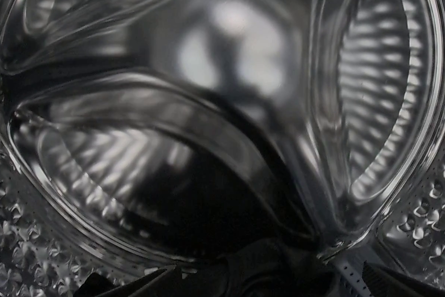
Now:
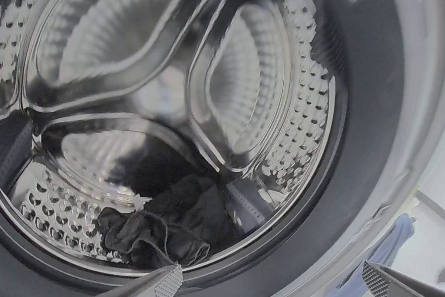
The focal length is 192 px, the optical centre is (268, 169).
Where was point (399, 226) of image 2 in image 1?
out of view
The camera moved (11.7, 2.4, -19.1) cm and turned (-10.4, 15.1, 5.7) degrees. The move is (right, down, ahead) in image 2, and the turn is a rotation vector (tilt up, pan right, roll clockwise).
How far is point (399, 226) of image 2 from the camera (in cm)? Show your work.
In image 1: out of view, so can't triangulate
Estimated depth ≈ 41.5 cm
